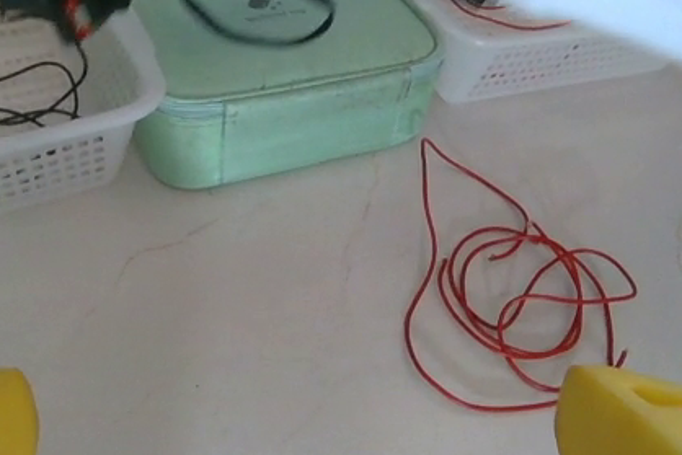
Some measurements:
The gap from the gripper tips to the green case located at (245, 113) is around 378 mm.
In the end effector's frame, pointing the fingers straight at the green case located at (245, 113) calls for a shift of 33 mm to the left and 97 mm down.
